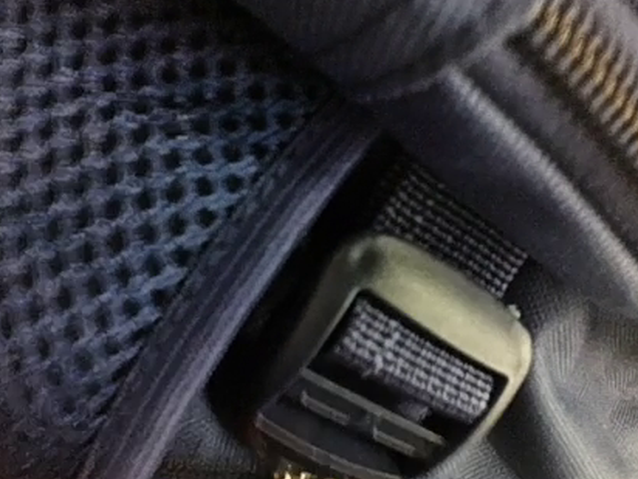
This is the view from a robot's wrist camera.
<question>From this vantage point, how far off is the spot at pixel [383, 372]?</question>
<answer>approx. 6.2 centimetres</answer>
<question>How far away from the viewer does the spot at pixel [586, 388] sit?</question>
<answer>approx. 7.7 centimetres</answer>
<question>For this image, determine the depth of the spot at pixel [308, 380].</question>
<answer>approx. 6.1 centimetres</answer>
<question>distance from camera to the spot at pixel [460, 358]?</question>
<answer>approx. 6.3 centimetres</answer>
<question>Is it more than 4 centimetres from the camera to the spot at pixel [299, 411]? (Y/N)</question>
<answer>Y</answer>
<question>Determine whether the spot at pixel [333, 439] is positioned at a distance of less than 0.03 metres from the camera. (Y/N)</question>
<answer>N</answer>
